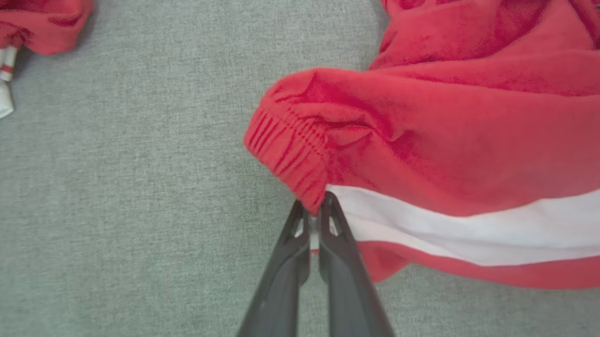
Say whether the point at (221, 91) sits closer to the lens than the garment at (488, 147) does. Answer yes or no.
no
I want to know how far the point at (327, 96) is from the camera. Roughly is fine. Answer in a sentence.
From the viewpoint of this photo, the point at (327, 96) is 4 inches away.
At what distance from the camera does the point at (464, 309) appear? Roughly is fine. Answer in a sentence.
The camera is separated from the point at (464, 309) by 5 inches.
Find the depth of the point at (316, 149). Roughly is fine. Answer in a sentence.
The estimated depth of the point at (316, 149) from the camera is 4 inches.
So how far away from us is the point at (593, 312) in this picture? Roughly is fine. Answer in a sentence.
Measured from the camera, the point at (593, 312) is 5 inches away.
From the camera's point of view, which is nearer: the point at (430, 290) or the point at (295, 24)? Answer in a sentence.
Between the point at (430, 290) and the point at (295, 24), the one closer to the camera is the point at (430, 290).
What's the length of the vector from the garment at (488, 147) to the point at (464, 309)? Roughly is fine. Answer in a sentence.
The segment joining the garment at (488, 147) and the point at (464, 309) has a length of 3 inches.
